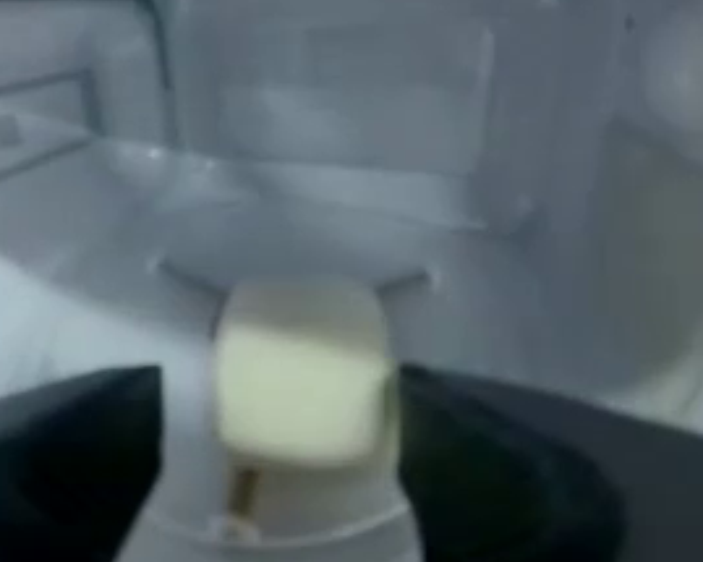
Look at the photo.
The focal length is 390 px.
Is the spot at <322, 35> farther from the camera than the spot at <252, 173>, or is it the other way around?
the spot at <252, 173>
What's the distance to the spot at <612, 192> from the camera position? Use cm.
17.4 cm
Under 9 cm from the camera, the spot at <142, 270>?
nope
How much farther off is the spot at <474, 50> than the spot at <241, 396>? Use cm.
12.6 cm
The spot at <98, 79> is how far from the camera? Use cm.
20.9 cm
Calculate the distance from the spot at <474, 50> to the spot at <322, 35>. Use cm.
9.9 cm
